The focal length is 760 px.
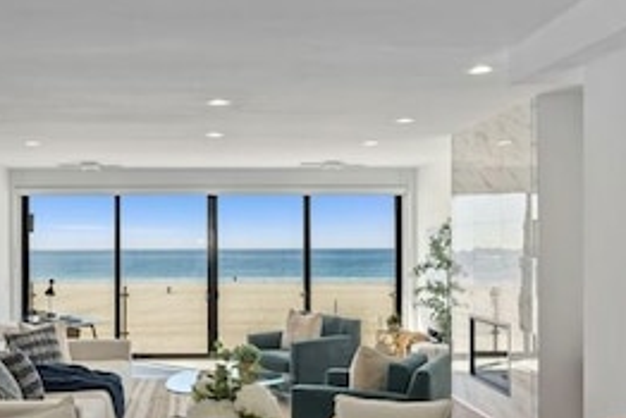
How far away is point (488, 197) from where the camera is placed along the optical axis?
268 inches

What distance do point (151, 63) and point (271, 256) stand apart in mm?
6479

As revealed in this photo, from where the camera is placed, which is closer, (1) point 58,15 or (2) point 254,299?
(1) point 58,15

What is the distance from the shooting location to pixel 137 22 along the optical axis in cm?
364

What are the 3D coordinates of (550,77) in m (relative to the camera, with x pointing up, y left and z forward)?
(0.70, -1.24, 4.36)

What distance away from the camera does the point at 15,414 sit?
398 centimetres

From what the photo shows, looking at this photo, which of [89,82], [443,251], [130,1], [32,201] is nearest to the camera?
[130,1]

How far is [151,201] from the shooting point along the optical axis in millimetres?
10383

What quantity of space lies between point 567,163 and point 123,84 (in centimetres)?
319

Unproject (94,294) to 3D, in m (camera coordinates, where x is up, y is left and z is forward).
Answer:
(-1.20, 3.08, 10.32)

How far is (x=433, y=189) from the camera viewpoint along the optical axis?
9.89 m

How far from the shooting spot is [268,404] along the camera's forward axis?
103 inches

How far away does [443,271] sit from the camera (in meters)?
8.97

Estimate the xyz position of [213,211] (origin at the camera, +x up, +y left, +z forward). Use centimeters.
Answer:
(-4, 140, 1045)

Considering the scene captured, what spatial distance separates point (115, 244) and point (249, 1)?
746cm

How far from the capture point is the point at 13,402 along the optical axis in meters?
4.08

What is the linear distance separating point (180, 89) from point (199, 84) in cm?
20

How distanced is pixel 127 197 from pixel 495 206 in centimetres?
541

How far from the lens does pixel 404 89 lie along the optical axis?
5450 millimetres

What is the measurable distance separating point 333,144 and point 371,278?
337 cm

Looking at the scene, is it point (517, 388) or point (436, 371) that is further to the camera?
point (517, 388)

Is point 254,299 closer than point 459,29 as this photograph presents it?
No

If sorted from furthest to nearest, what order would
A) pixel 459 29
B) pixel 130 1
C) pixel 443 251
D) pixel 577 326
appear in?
pixel 443 251 → pixel 577 326 → pixel 459 29 → pixel 130 1
